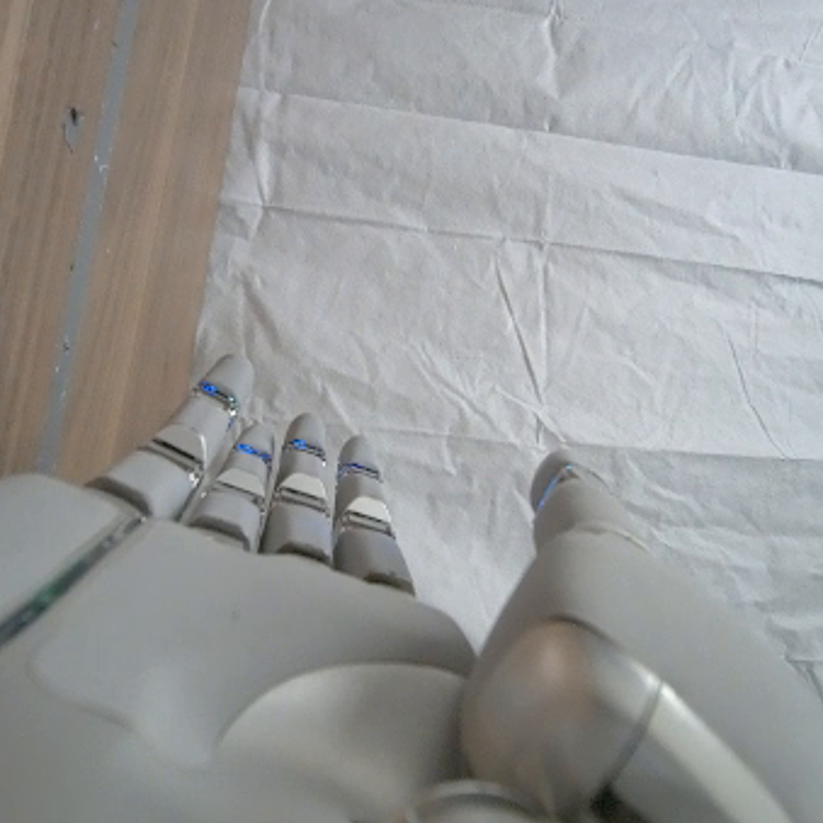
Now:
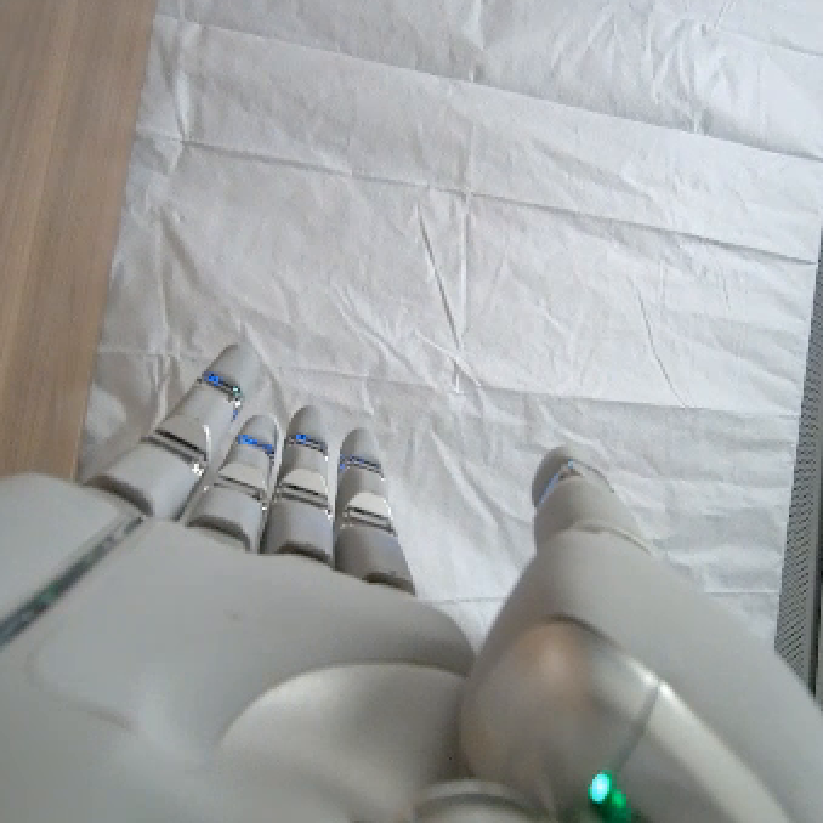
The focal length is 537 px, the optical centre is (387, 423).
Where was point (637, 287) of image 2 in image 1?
[727, 332]
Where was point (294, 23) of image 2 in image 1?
[370, 86]
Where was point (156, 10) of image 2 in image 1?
[239, 84]
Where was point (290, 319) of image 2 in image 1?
[369, 378]
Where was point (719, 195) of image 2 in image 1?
[812, 232]
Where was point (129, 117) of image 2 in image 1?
[215, 188]
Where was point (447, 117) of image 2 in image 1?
[523, 168]
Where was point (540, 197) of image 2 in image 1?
[620, 244]
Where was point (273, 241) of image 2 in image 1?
[351, 300]
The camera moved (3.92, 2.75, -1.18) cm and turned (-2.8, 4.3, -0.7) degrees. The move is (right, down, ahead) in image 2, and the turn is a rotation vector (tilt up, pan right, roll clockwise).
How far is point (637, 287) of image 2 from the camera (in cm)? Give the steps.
Match in image 1: (727, 332)
Lens distortion: small, but non-square pixels can throw off triangulation
Depth ≈ 62.9 cm
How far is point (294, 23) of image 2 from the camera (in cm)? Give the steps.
Match in image 1: (370, 86)
Lens distortion: small, but non-square pixels can throw off triangulation
Depth ≈ 54.5 cm
